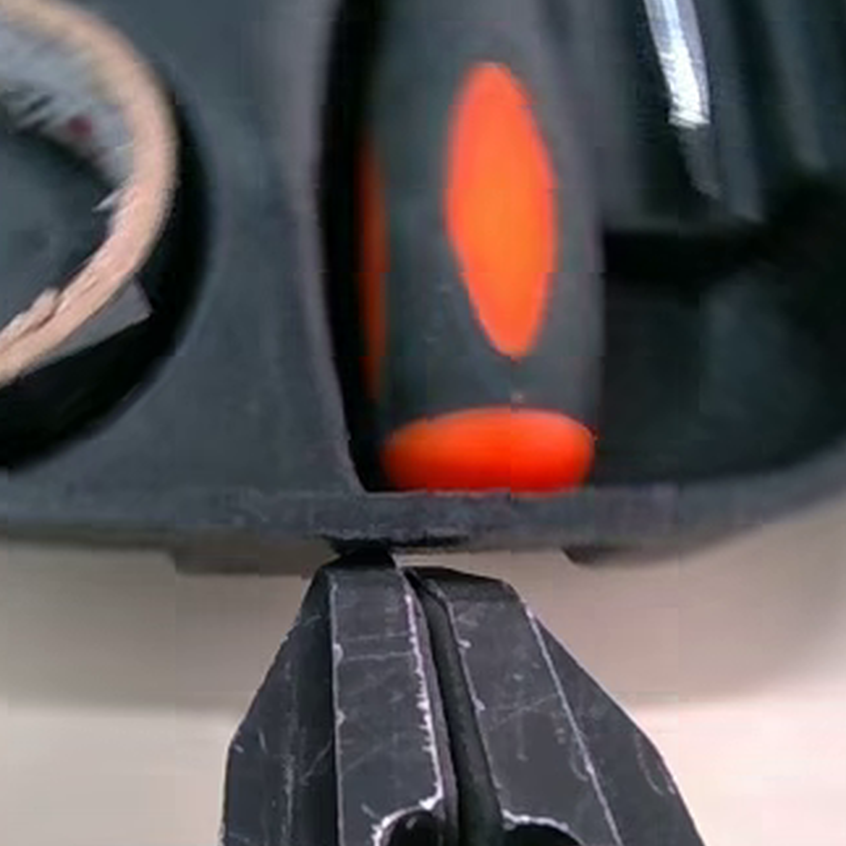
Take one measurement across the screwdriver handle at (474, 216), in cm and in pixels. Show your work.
True size: about 2.6 cm
Opposite edges: (362, 216), (598, 216)
Size in the image = 598 - 362 = 236 px
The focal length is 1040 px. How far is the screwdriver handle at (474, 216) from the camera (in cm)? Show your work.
Distance = focal length * true size / size in the image = 1040 * 2.6 / 236 = 11.5 cm
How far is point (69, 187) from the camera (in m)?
0.116
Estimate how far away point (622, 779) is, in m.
0.067
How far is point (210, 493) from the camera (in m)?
0.094
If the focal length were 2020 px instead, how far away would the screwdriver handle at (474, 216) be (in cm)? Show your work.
Distance = focal length * true size / size in the image = 2020 * 2.6 / 236 = 22.3 cm
